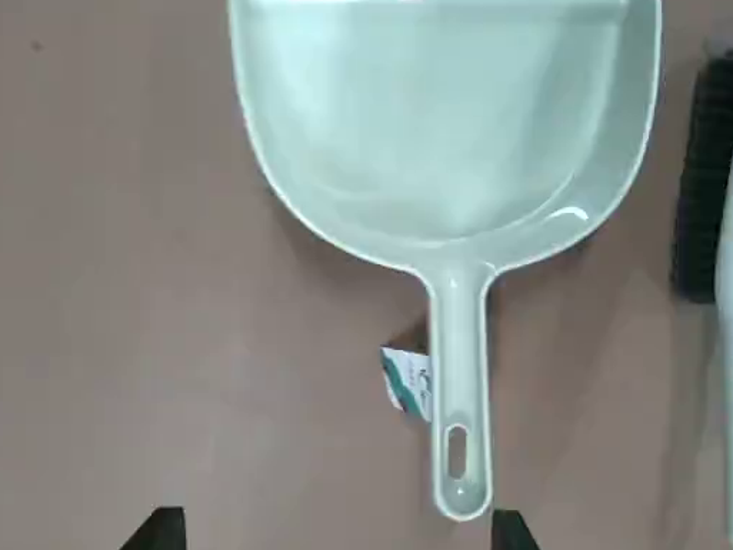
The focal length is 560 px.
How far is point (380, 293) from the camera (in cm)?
35.4
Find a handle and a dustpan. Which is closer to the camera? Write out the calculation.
Handle: pixel (459, 289), depth ≈ 29.5 cm
Dustpan: pixel (452, 133), depth ≈ 33.3 cm
Compare the depths: 29.5 < 33.3
Closer to the camera: handle
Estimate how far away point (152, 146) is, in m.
0.327
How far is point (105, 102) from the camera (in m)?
0.321
